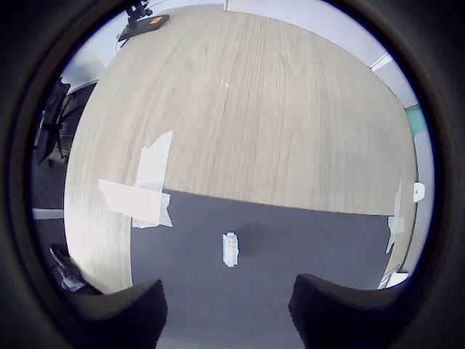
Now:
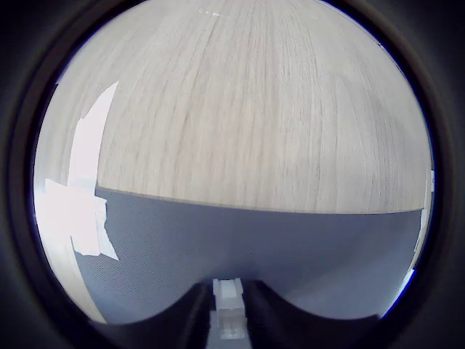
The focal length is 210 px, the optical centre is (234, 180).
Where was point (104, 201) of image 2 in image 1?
[169, 195]
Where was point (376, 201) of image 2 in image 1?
[316, 203]
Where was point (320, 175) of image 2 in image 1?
[276, 187]
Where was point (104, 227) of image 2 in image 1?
[167, 209]
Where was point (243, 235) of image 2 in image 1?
[237, 212]
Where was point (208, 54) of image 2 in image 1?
[223, 123]
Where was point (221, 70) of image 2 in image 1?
[230, 134]
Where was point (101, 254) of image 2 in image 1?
[160, 224]
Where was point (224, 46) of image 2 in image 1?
[232, 117]
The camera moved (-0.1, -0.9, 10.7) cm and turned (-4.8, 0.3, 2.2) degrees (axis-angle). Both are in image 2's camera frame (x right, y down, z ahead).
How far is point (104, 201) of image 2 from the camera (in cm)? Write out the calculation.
Match in image 1: (169, 195)
Lens distortion: too large to triangulate
Estimated depth ≈ 7.5 cm
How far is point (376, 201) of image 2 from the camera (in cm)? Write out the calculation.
Match in image 1: (316, 203)
Lens distortion: too large to triangulate
Estimated depth ≈ 8.9 cm
